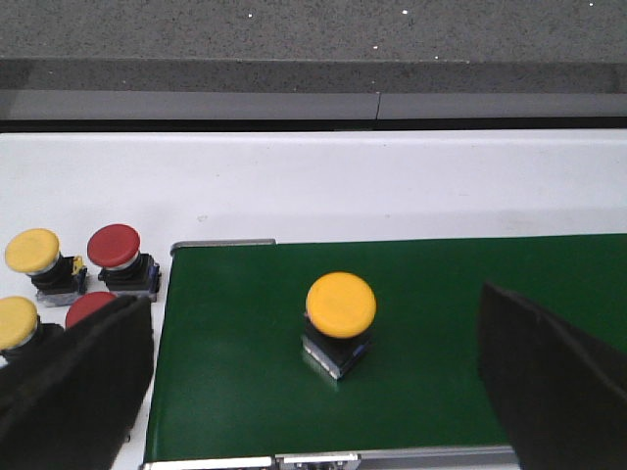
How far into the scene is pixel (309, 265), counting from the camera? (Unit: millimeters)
roughly 357 millimetres
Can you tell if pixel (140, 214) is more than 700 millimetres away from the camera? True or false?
false
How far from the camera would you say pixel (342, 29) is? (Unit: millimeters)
roughly 480 millimetres
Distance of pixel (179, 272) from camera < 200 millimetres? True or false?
false
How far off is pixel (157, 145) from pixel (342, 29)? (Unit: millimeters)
roughly 227 millimetres
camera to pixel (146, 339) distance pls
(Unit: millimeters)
roughly 105 millimetres
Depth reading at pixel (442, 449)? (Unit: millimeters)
roughly 287 millimetres
